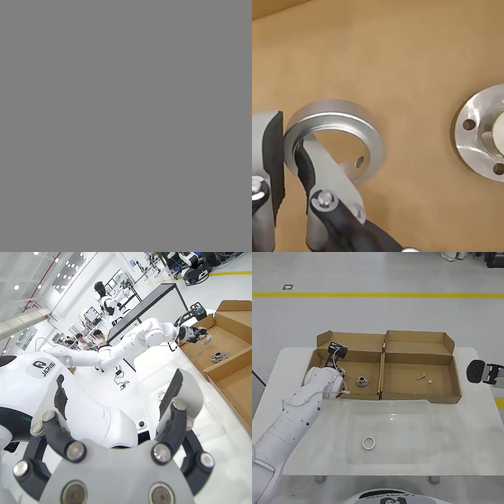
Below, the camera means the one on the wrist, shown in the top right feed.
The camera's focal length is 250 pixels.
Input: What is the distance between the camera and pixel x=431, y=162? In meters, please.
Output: 0.174 m
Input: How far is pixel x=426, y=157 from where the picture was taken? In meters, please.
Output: 0.174 m
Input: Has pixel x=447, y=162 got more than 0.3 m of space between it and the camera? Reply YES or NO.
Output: NO
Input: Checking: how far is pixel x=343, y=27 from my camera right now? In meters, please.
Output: 0.176 m
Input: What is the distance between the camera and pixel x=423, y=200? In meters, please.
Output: 0.173 m
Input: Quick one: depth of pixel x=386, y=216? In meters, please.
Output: 0.173 m
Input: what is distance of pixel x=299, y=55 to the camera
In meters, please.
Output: 0.175 m
